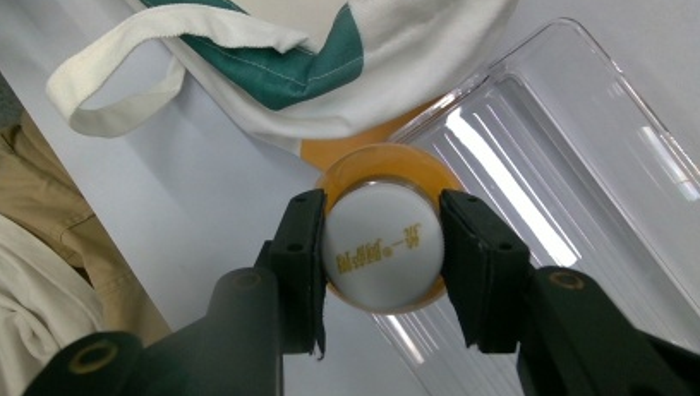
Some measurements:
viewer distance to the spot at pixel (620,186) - 234 mm
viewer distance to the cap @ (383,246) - 87 mm
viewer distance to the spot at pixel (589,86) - 234 mm
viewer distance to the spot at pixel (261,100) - 185 mm
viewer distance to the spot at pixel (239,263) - 270 mm
